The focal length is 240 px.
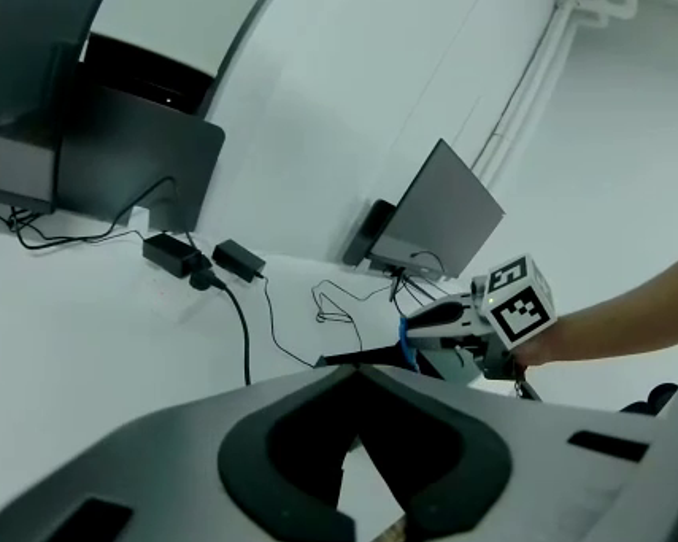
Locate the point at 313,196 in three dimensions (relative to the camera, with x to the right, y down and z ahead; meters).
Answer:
(-0.078, -0.224, 0.696)

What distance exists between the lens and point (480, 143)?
3.119 ft

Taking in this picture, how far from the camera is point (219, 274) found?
16.84 inches

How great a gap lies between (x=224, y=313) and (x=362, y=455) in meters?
0.304

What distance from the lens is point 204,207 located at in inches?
21.00

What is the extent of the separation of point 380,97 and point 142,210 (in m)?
0.681

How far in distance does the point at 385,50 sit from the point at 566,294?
4.382 feet

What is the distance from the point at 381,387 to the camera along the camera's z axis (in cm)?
8.9

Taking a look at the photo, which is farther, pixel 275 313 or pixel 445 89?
pixel 445 89

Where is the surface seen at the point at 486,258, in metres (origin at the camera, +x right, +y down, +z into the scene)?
(0.846, -0.063, 1.232)

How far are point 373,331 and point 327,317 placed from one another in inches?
4.76

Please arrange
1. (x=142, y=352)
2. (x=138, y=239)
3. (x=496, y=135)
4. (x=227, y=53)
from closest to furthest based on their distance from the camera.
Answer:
(x=142, y=352) → (x=138, y=239) → (x=227, y=53) → (x=496, y=135)

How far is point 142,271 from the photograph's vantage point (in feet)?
1.171

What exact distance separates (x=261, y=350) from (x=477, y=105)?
1188 mm

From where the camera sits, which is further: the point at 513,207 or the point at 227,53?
the point at 513,207

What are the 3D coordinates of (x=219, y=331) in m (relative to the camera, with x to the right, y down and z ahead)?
(-0.185, 0.095, 0.353)

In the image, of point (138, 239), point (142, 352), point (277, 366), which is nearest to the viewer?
point (142, 352)

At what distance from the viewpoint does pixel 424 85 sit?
640mm

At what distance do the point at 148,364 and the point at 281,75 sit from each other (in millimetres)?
606

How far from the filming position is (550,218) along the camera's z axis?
3.216ft

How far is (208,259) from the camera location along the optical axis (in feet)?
1.308

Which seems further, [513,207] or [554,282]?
[513,207]

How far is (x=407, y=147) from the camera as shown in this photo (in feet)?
2.522
